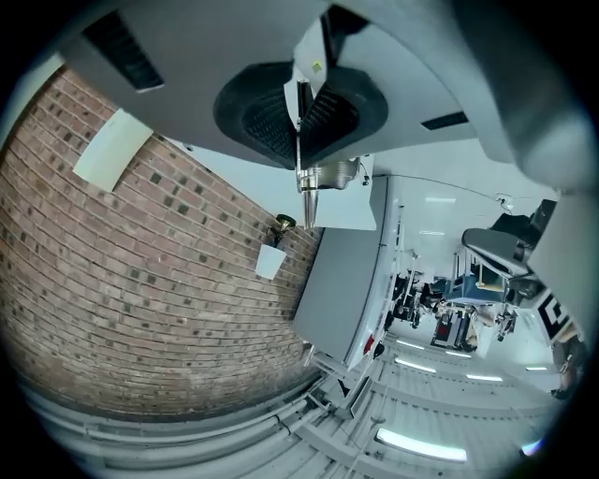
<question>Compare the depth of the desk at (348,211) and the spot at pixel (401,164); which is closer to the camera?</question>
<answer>I'd say the desk at (348,211).</answer>
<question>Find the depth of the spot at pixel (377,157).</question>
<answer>Its depth is about 964 millimetres.</answer>
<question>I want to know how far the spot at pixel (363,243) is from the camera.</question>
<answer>It's about 979 millimetres away.</answer>
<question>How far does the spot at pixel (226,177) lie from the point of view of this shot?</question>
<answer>About 622 millimetres from the camera.</answer>
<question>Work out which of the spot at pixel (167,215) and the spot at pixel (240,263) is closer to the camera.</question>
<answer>The spot at pixel (167,215) is nearer the lens.</answer>
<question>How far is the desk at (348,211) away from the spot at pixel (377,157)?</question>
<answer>roughly 801 millimetres</answer>
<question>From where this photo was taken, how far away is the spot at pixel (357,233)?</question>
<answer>The depth is 1048 millimetres.</answer>
